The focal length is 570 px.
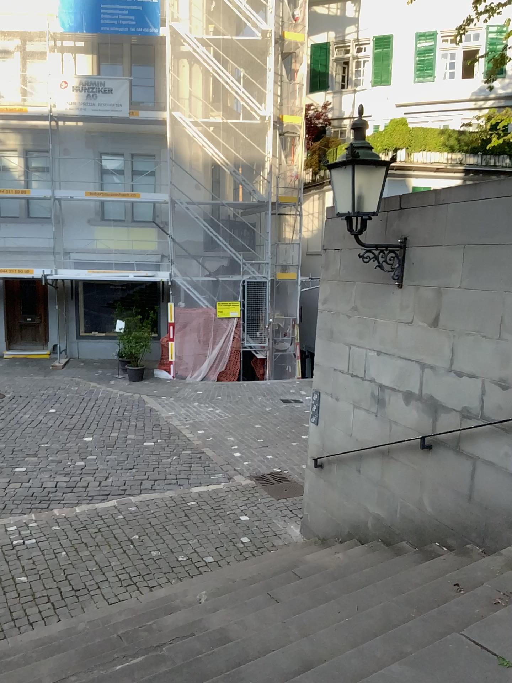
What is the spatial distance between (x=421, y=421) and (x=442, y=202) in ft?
5.41

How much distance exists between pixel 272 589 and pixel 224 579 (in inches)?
31.9

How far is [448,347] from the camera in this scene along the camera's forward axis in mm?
4137

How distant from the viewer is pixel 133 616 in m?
4.00

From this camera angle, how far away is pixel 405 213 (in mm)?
4578

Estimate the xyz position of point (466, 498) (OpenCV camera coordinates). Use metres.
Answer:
(1.47, 1.14, 3.96)

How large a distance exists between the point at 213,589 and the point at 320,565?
82cm

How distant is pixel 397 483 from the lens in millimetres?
4648

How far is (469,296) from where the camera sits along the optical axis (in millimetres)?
3930

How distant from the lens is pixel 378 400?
195 inches

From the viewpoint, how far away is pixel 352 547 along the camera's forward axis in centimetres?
466

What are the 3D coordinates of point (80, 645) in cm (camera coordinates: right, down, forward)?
(-109, 195, 357)

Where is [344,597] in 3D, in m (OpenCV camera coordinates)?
(0.51, 1.50, 3.25)

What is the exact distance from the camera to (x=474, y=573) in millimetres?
3262

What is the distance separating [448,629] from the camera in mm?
2389
